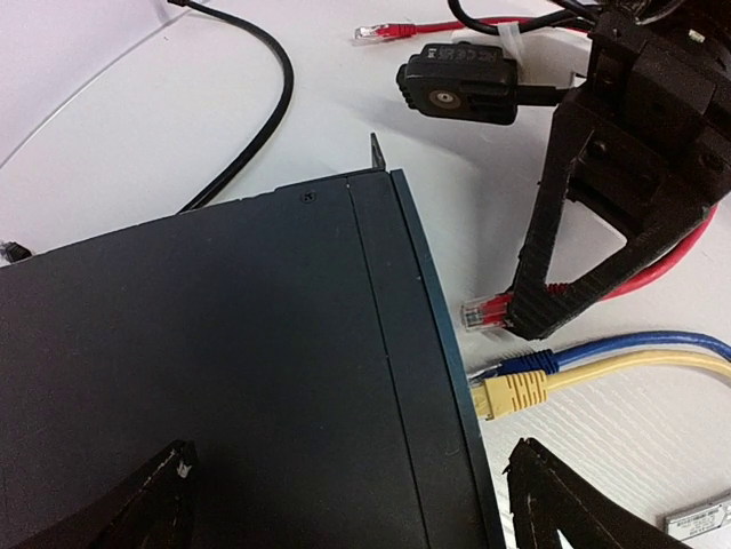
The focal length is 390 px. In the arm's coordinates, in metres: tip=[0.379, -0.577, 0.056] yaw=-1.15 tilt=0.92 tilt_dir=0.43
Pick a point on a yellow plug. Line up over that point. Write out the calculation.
Yellow plug: pixel (498, 397)
Going straight down, the gripper lands at: (353, 469)
Error right in the picture: about 0.045 m
Error up in the picture: about 0.020 m
Picture right, in the arm's axes = (cos(yaw), sin(yaw)) = (cos(-1.15), sin(-1.15)) = (0.408, -0.913)
Picture up, in the arm's axes = (-sin(yaw), cos(yaw)) = (0.913, 0.408)
Move = error right * picture right + error up * picture up = 0.045 * (0.408, -0.913) + 0.020 * (0.913, 0.408) = (0.037, -0.033) m
New position = tip + move = (0.379, -0.577) + (0.037, -0.033) = (0.416, -0.610) m
Length of the move = sqrt(0.037^2 + (-0.033)^2) = 0.050 m
Lined up to begin with (within 0.02 m)? 0.050 >= 0.02, so no
